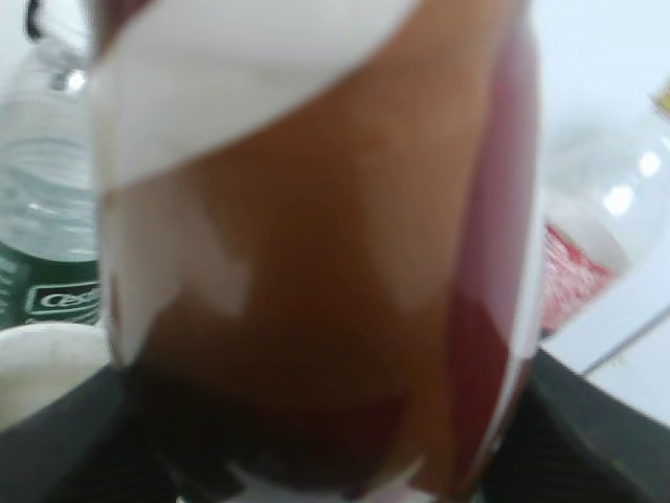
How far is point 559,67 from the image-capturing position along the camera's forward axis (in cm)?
31.9

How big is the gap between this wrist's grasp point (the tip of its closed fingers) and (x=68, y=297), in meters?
0.13

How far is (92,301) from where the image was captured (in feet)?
0.68

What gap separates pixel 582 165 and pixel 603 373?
0.447 feet

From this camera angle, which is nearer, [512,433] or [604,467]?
[604,467]

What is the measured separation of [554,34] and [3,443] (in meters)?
0.34

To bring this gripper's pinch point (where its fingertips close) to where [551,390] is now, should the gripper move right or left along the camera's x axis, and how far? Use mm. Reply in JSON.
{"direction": "right", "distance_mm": 34}

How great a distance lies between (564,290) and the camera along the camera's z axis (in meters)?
0.25

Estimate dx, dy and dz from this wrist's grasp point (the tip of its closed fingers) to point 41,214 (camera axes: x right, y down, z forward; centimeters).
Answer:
(-10.2, -3.2, 5.9)

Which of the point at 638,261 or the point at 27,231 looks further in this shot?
the point at 638,261

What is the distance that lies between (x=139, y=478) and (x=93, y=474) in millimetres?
17

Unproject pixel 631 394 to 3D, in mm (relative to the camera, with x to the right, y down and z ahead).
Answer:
(184, 101, 324)

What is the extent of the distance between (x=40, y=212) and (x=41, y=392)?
61 millimetres

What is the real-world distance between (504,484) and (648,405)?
290 millimetres

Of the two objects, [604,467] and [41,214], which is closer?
[604,467]

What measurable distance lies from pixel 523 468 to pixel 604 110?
29.2cm

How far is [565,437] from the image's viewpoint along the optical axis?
2.64 inches

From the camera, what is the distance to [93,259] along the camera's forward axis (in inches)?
7.55

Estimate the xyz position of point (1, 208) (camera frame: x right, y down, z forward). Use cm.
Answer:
(-11.6, -0.8, 18.0)

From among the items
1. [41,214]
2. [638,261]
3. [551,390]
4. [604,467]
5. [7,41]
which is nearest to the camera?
[604,467]

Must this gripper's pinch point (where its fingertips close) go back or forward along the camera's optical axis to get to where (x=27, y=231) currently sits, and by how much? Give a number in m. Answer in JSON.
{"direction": "forward", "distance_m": 0.059}

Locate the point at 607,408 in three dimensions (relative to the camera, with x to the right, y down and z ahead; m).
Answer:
(0.039, 0.025, 0.075)

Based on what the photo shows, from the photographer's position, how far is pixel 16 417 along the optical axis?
0.560 feet

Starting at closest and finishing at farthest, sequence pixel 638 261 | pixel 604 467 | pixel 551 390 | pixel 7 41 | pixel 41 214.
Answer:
pixel 604 467, pixel 551 390, pixel 41 214, pixel 7 41, pixel 638 261

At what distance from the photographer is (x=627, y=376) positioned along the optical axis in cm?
32.2

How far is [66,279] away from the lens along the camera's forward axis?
7.53 inches

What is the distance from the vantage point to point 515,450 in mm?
84
